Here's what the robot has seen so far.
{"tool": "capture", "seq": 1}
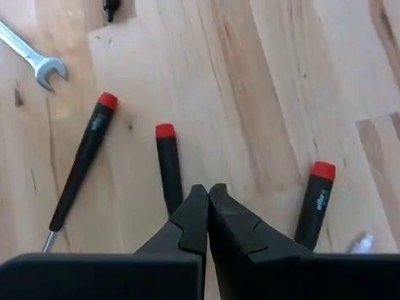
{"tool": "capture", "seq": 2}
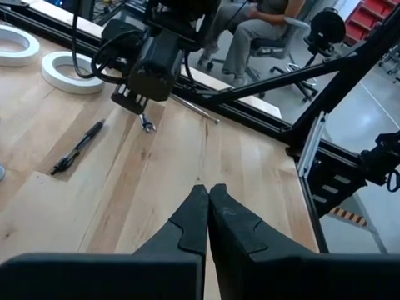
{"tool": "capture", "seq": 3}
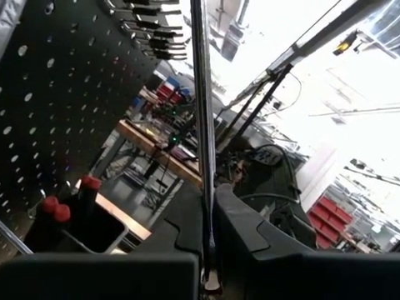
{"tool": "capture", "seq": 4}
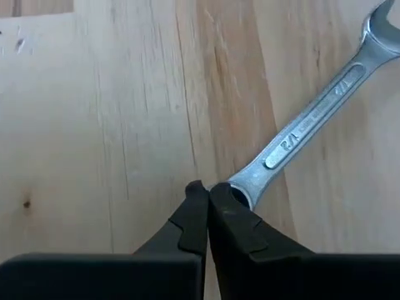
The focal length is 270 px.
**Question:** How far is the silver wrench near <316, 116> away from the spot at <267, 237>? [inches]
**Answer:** 3.0 inches

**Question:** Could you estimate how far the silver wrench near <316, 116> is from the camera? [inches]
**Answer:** 4.8 inches

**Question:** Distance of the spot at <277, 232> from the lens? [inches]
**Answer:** 2.7 inches

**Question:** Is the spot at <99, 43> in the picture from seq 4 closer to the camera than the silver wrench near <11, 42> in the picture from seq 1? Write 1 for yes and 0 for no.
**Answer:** 1

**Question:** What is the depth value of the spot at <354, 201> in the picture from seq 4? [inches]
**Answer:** 4.9 inches

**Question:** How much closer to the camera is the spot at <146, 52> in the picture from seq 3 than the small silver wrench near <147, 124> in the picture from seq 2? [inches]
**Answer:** 9.3 inches

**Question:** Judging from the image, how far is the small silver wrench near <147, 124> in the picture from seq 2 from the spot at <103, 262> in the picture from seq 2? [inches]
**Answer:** 18.5 inches

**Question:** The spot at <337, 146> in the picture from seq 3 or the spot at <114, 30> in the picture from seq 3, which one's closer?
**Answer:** the spot at <114, 30> in the picture from seq 3

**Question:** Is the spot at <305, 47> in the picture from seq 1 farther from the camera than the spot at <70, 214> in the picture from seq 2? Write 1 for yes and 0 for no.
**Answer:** 0

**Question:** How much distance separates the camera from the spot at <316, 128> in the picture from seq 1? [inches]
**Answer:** 7.5 inches

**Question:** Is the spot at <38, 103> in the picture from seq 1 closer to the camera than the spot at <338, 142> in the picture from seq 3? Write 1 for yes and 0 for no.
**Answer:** 1

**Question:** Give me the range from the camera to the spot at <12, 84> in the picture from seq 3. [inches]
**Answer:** 5.6 inches

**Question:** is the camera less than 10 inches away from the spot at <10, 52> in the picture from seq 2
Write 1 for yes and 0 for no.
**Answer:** 0

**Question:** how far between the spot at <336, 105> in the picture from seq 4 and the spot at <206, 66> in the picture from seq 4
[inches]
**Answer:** 2.4 inches

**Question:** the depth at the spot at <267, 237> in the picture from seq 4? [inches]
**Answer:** 2.6 inches

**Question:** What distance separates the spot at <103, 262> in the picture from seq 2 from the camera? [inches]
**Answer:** 1.3 inches

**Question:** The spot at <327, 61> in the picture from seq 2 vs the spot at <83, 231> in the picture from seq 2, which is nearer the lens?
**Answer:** the spot at <83, 231> in the picture from seq 2

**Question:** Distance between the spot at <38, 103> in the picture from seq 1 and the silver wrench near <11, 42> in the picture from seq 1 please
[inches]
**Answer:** 2.4 inches

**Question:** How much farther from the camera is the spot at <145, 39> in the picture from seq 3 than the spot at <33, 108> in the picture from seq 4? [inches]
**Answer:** 4.2 inches

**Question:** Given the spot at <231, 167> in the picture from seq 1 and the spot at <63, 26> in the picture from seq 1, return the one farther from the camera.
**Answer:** the spot at <63, 26> in the picture from seq 1

